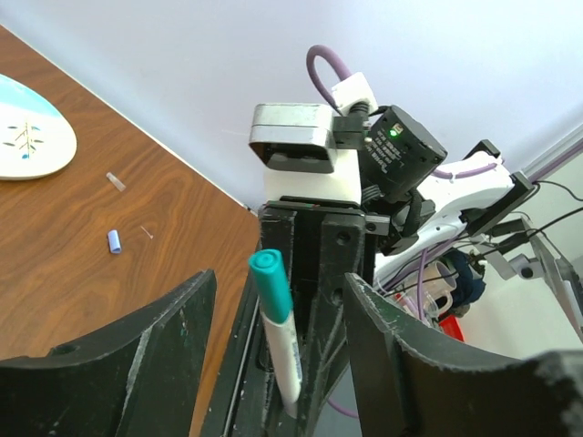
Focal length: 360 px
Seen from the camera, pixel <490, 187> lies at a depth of 432 millimeters.
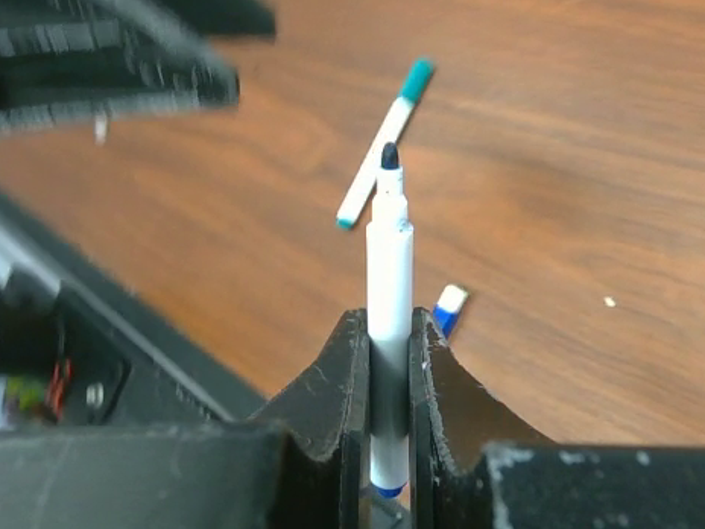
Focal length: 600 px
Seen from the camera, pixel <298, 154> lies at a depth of 444 millimeters.
